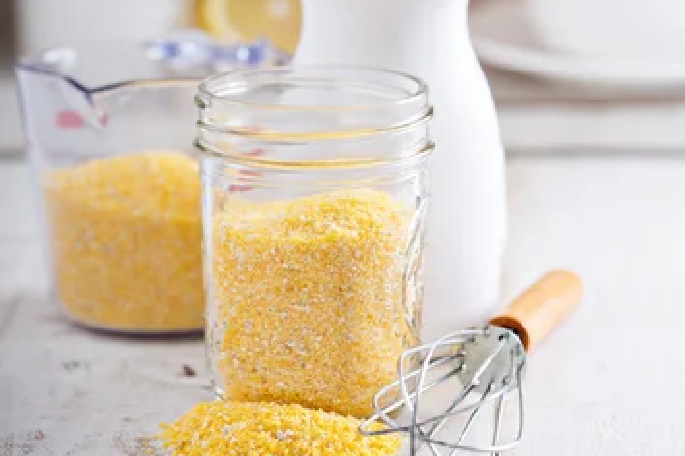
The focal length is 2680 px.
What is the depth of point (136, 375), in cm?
97.4
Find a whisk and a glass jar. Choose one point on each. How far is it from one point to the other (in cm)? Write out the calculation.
Whisk: pixel (471, 387), depth ~ 92.0 cm
Glass jar: pixel (314, 230), depth ~ 91.9 cm
Difference across the image ~ 7.6 cm
Depth difference = 92.0 - 91.9 = 0.1 cm
Straight-line distance = sqrt(difference across the image**2 + depth difference**2) = sqrt(7.6**2 + 0.1**2) = 7.6 cm
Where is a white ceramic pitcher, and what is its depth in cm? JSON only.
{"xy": [440, 55], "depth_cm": 97.2}
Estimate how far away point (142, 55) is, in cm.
108.1
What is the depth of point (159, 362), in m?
0.988
